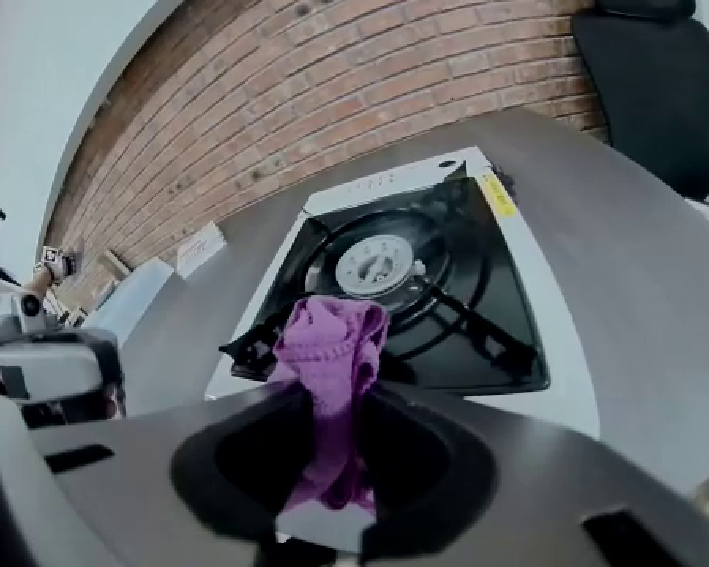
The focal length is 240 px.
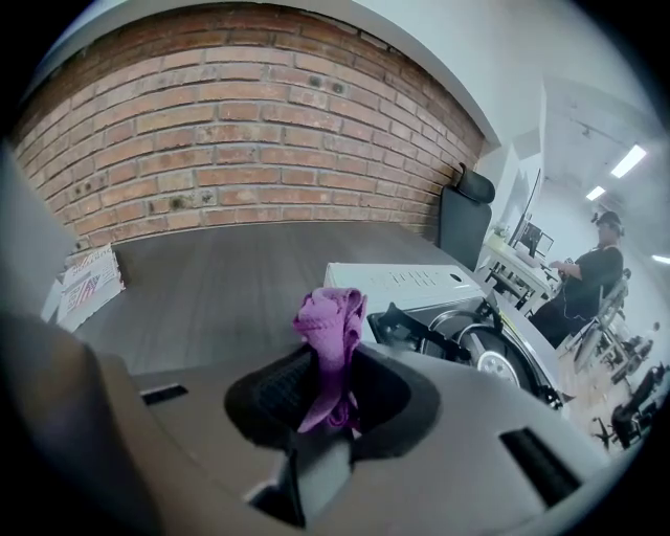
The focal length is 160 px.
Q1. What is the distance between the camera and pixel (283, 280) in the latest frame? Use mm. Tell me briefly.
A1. Around 288 mm.

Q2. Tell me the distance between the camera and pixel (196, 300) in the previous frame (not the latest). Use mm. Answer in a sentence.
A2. The camera is 486 mm from pixel (196, 300) in the previous frame (not the latest).

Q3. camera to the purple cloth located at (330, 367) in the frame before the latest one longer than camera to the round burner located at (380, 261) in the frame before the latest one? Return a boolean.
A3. False

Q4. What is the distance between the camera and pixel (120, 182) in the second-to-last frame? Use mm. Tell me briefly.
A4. About 744 mm from the camera.

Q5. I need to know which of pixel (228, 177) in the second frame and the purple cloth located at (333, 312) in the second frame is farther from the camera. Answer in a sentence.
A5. Pixel (228, 177) in the second frame is further.

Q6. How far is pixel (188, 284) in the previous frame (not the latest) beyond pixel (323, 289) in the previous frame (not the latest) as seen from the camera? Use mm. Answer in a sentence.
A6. Pixel (188, 284) in the previous frame (not the latest) is farther by 364 mm.

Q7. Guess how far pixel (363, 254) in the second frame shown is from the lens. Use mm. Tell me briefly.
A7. Estimated at 413 mm.

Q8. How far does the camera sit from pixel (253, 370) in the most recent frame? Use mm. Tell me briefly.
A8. Looks like 62 mm.

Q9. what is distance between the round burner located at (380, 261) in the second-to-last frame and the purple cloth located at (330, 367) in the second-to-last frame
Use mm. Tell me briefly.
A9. Best guess: 128 mm.

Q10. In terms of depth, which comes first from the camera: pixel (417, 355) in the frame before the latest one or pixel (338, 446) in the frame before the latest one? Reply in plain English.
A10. Pixel (338, 446) in the frame before the latest one, I think.

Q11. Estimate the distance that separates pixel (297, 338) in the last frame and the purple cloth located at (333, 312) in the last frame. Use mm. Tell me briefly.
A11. Estimated: 132 mm.

